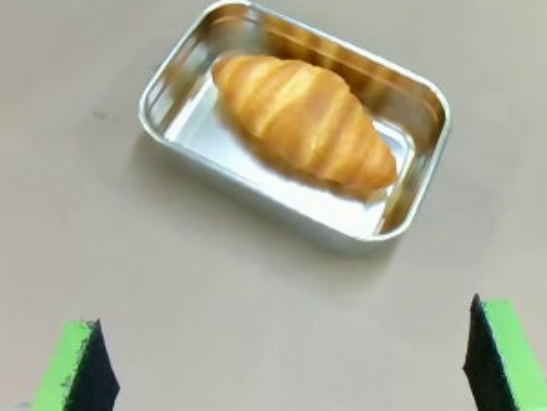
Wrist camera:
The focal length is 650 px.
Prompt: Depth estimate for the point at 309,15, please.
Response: 520 mm

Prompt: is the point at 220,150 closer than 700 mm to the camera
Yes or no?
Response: yes

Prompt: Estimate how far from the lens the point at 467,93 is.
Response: 508 mm

